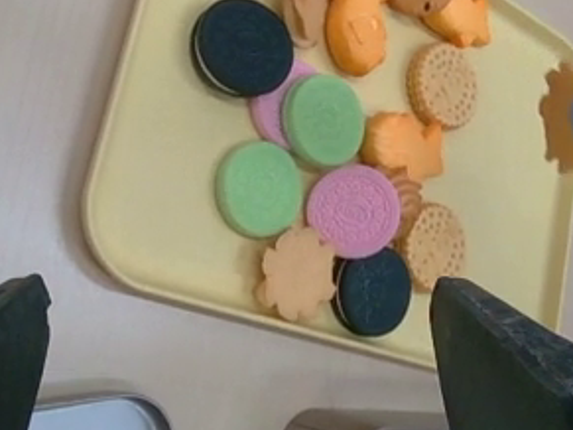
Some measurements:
depth from camera for pixel (412, 389)
Answer in cm. Round it.
42
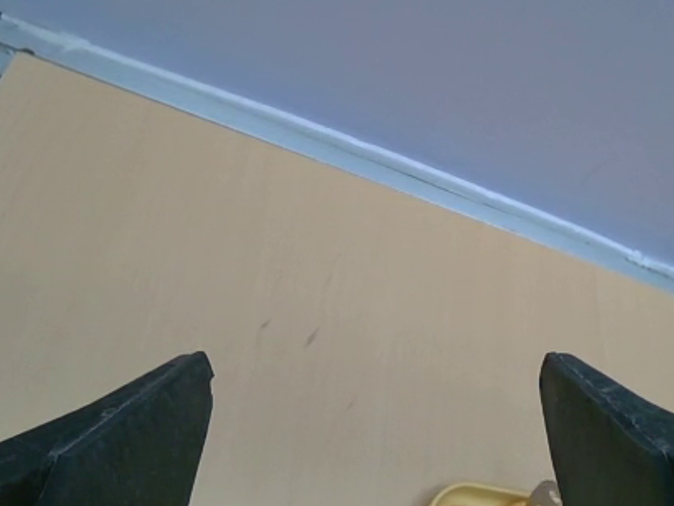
depth from camera for pixel (561, 120)
Answer in cm. Round it.
52
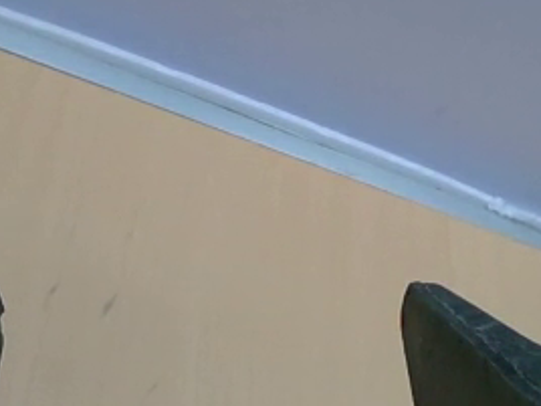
depth from camera for pixel (281, 112)
Answer in cm. Round it.
61
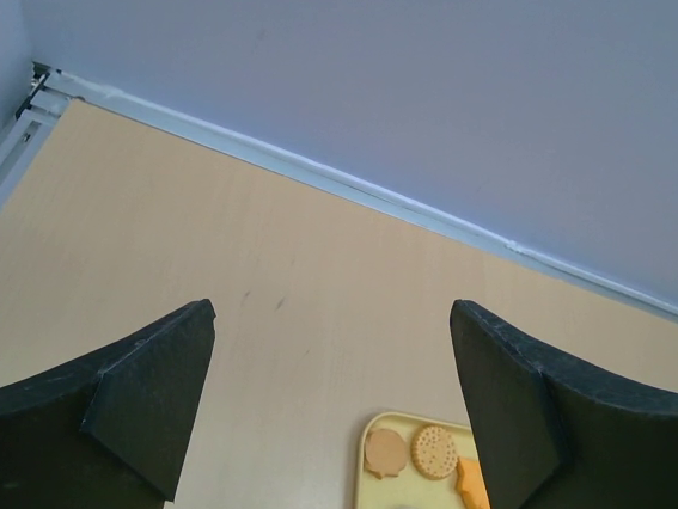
depth from camera for pixel (274, 158)
Answer in cm. Round it.
56
